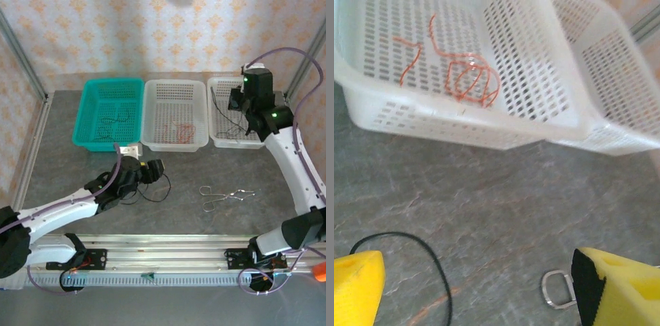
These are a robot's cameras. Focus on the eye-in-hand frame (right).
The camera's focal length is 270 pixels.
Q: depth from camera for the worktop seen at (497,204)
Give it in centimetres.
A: 31.2 cm
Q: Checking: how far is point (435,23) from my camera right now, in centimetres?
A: 37.7 cm
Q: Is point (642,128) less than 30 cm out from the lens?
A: No
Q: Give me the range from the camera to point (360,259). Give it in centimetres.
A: 7.9 cm
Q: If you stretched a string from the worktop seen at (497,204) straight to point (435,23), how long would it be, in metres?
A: 0.272 m
